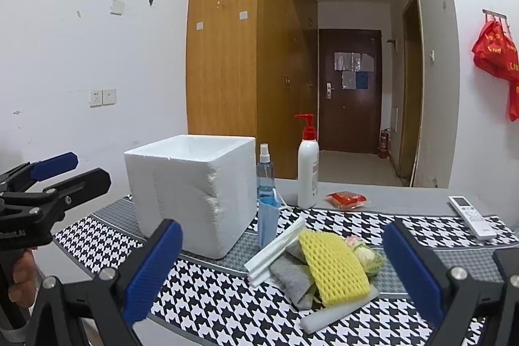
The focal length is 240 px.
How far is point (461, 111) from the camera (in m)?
1.10
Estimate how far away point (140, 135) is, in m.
1.32
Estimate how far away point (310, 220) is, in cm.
46.7
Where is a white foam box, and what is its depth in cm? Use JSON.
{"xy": [194, 195], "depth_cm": 31.8}
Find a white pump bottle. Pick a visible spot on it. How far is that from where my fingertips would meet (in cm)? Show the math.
Where the fingertips would meet: pixel (284, 218), depth ~ 12.9 cm
White pump bottle: pixel (308, 171), depth ~ 49.4 cm
Forward = object depth - fingertip depth = 49.4 - 12.9 = 36.5 cm
Right of the fingertips ~ 5.2 cm
Down from the fingertips ~ 0.4 cm
Straight-line distance = sqrt(forward**2 + right**2 + down**2) = sqrt(36.5**2 + 5.2**2 + 0.4**2) = 36.9 cm
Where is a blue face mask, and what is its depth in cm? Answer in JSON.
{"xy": [268, 223], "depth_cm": 34.3}
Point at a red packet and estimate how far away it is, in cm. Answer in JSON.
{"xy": [345, 199], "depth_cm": 50.7}
